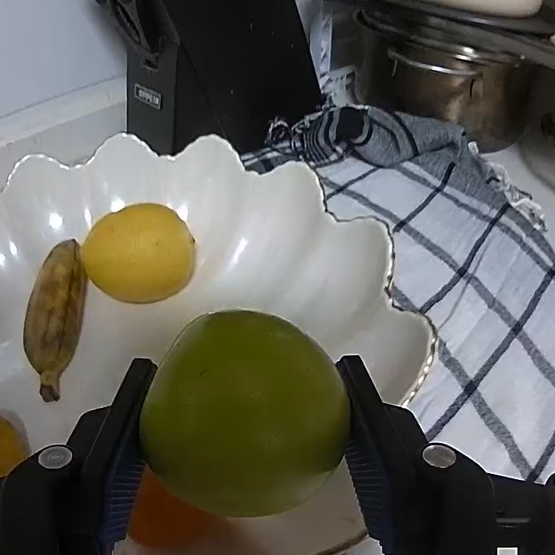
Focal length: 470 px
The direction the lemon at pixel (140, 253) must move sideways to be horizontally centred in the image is right.
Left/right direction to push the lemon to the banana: left.
